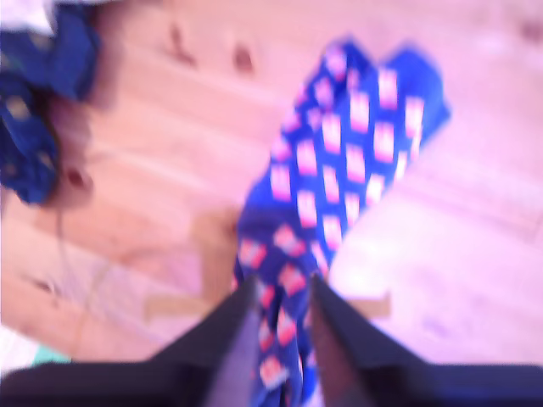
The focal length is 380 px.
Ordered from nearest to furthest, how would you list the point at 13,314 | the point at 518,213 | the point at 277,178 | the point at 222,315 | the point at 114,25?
the point at 222,315, the point at 277,178, the point at 518,213, the point at 13,314, the point at 114,25

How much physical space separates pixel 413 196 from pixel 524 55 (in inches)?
6.04

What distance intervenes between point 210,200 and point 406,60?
0.625 ft

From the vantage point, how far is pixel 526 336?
29.5 cm

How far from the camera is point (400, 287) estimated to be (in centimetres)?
30.9

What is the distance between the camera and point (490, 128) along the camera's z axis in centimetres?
31.9

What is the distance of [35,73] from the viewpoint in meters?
0.326

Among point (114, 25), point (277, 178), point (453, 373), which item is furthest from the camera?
point (114, 25)

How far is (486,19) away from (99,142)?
1.175 ft

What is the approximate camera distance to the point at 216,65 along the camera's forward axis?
1.150 feet

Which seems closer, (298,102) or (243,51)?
(298,102)

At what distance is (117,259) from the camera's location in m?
0.335

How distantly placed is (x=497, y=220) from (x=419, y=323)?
10.4 cm

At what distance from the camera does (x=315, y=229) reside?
275 millimetres

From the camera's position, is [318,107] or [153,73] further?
[153,73]

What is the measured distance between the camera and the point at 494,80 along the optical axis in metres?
0.324

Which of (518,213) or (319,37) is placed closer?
(518,213)

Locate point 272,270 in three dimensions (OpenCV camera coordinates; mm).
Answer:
(-3, 43, 254)

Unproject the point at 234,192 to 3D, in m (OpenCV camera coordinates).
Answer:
(-0.037, -0.012, 0.333)

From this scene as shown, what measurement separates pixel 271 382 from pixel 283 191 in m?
0.124

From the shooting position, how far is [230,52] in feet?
1.152

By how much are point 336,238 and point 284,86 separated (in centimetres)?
14.7

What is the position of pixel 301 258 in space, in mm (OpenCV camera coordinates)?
(16, 35, 254)
